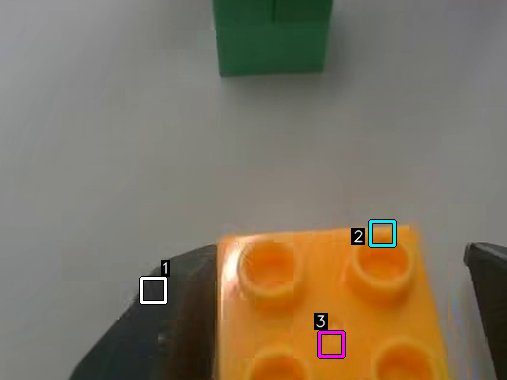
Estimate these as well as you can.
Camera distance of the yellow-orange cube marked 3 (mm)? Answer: 73 millimetres
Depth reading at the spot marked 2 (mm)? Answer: 81 millimetres
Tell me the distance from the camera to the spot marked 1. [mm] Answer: 80 millimetres
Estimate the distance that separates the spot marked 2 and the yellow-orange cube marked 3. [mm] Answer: 21 millimetres
